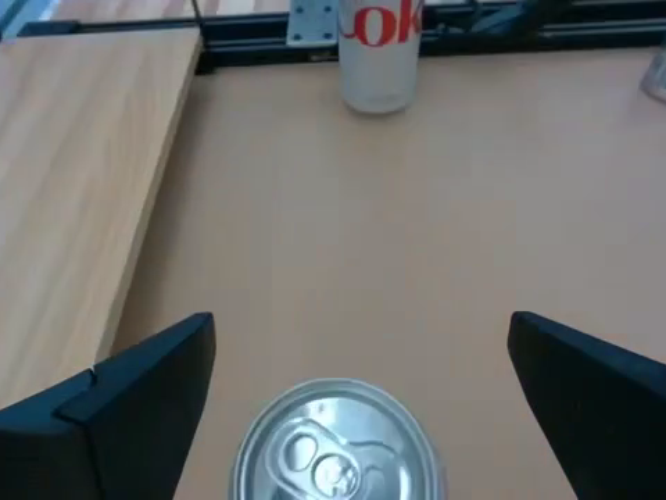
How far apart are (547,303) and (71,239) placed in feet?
1.012

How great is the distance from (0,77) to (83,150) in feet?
0.475

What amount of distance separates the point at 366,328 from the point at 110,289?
0.156 m

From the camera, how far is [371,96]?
1.268ft

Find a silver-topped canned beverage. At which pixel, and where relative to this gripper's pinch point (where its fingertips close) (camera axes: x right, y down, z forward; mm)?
(337, 452), offset (-6, 39, 21)

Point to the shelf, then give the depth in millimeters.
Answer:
(25, 181), 310 millimeters

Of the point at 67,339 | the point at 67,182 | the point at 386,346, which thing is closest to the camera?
the point at 67,339

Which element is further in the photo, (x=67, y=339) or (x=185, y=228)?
(x=185, y=228)

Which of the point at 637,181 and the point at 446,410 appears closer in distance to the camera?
the point at 446,410

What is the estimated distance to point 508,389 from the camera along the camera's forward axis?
10.28 inches

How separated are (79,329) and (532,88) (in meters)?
0.423

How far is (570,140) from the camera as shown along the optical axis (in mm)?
384

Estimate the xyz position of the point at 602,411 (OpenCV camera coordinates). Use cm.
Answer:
(4.6, 2.8, 7.7)

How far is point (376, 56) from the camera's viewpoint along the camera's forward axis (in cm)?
35.6

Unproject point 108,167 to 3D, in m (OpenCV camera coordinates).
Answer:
(-0.161, -0.059, 0.317)

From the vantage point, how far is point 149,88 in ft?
1.213

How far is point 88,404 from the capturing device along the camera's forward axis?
6.1 cm

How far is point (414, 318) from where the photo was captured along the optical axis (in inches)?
11.34

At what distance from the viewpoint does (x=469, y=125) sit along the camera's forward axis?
0.396 metres
